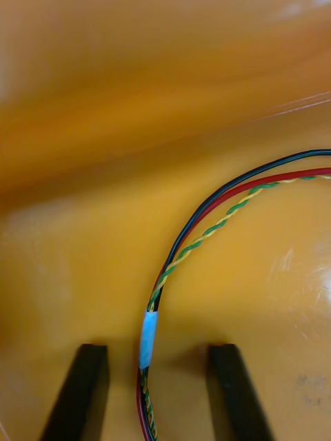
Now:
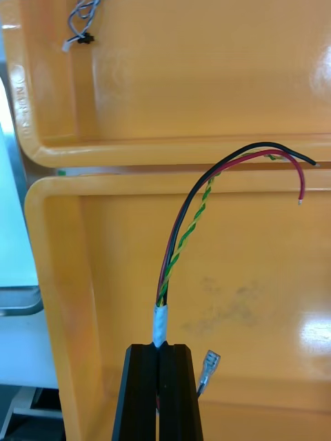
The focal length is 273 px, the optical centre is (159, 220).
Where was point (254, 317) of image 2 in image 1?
out of view
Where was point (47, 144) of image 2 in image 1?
out of view
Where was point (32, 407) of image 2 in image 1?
out of view
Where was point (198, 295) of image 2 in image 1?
[295, 429]
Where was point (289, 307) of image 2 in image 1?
out of view
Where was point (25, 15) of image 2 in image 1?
out of view
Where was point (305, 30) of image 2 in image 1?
out of view
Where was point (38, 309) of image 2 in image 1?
out of view
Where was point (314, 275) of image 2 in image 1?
out of view
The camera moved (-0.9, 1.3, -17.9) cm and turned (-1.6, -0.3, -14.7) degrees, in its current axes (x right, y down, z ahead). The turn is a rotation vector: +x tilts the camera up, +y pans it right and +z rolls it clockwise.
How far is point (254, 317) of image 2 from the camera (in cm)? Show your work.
In image 1: out of view, so can't triangulate
Depth ≈ 29.2 cm
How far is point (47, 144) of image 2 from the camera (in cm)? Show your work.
In image 1: out of view, so can't triangulate
Depth ≈ 20.3 cm
